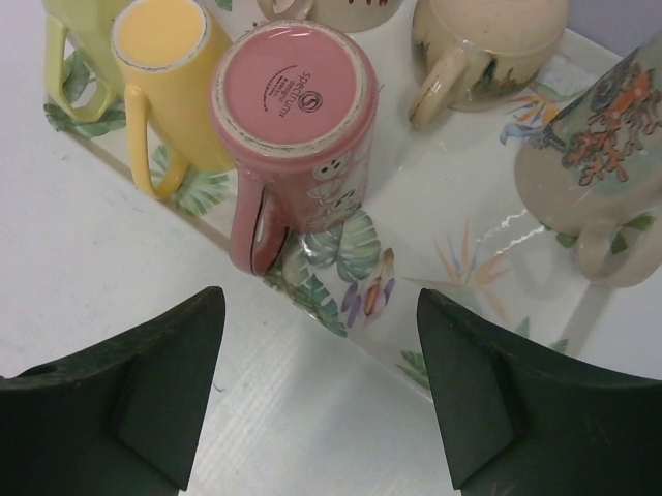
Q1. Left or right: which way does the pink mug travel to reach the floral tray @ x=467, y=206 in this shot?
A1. right

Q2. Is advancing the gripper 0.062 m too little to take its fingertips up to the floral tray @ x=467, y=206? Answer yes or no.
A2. yes

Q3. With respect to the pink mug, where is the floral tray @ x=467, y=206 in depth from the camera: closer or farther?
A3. farther

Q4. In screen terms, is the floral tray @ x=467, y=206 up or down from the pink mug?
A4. down

